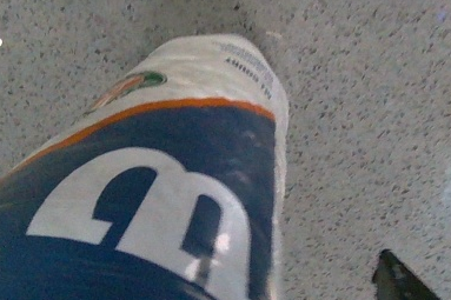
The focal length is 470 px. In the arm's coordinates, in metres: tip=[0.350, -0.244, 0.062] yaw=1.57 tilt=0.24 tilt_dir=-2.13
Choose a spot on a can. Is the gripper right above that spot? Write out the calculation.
Can: pixel (124, 237)
Where the gripper would land: (353, 98)
Offset right in the image ≈ -0.027 m
Offset up in the image ≈ 0.022 m (as if seen from straight overhead; perspective puts the point's pixel below the landing spot)
Image right, in the arm's axes = (cos(yaw), sin(yaw)) = (cos(1.57), sin(1.57)) = (0.001, 1.000)
Image up, in the arm's axes = (-sin(yaw), cos(yaw)) = (-1.000, 0.001)
Move = offset right × image right + offset up × image up = -0.027 × (0.001, 1.000) + 0.022 × (-1.000, 0.001) = (-0.022, -0.027) m
Goal = tip + move = (0.350, -0.244) + (-0.022, -0.027) = (0.328, -0.271) m
Length of the move = √((-0.022)² + (-0.027)²) = 0.035 m
Lined up (within 0.02 m)? 0.035 ≥ 0.02, so no
